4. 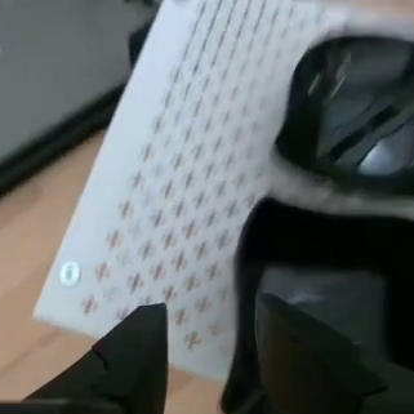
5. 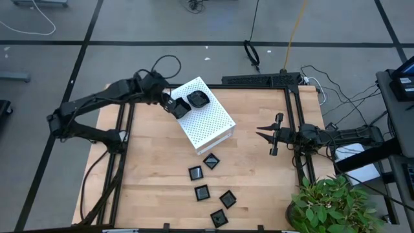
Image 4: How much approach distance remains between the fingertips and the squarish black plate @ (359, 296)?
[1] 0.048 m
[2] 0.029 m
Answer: 1
